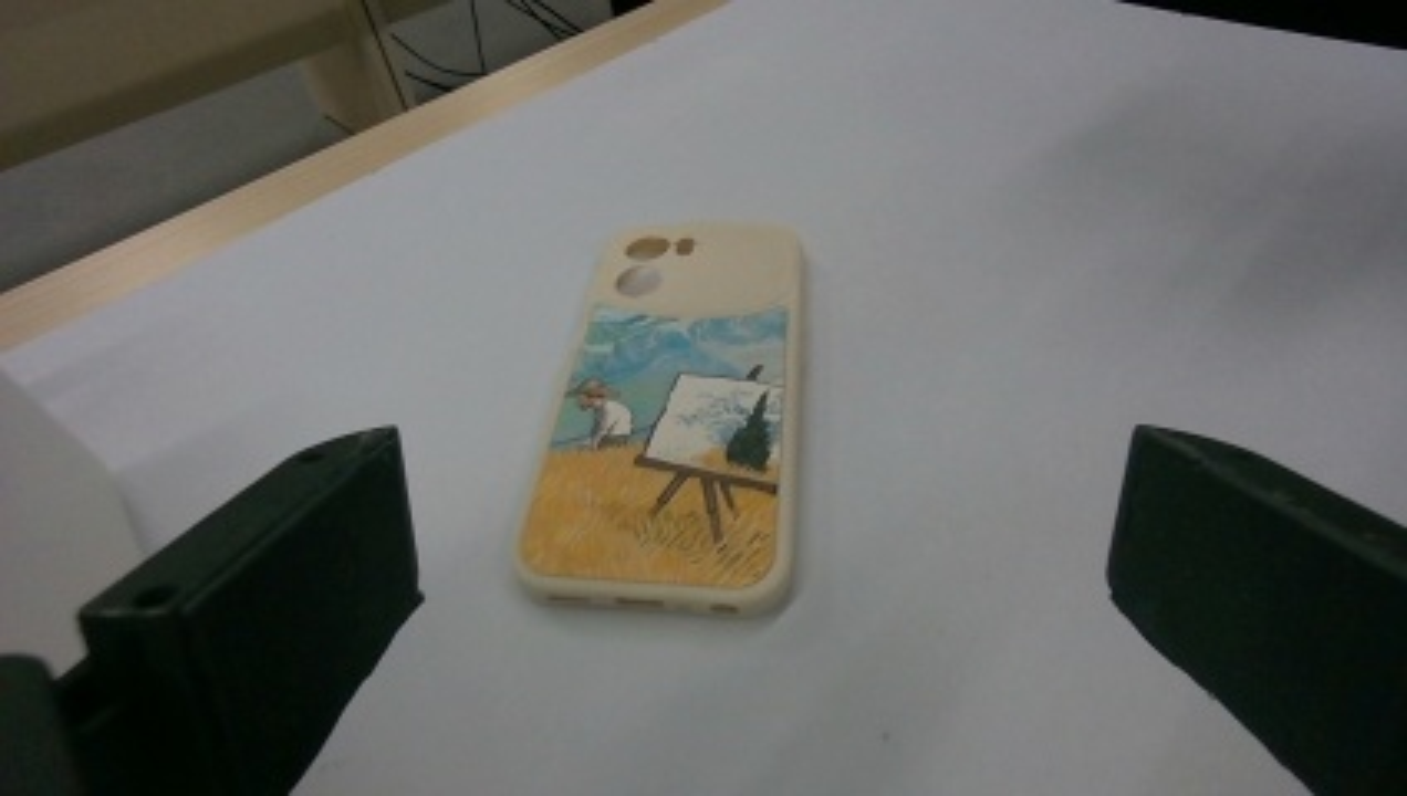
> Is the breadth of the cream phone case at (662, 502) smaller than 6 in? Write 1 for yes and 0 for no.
1
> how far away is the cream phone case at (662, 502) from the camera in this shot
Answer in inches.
~8.3 in
